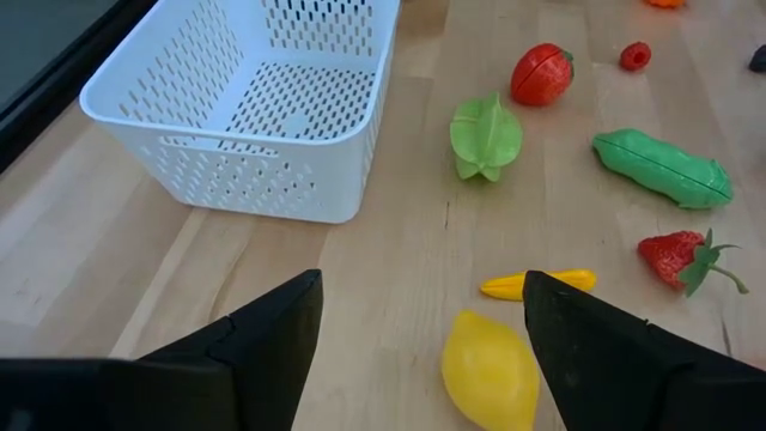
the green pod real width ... 3 cm
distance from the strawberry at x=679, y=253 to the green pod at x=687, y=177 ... 6 cm
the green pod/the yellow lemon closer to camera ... the yellow lemon
